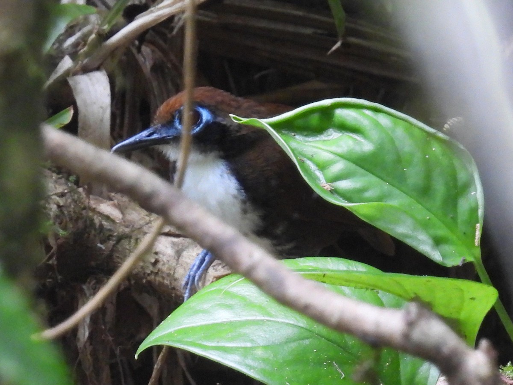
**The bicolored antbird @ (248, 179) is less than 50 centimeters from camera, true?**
yes

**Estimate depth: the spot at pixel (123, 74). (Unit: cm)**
38.7

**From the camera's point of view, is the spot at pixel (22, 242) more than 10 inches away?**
no

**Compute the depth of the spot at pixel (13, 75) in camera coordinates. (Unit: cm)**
15.1

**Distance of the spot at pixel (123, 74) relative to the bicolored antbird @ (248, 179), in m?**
0.098

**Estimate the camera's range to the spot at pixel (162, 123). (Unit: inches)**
13.5

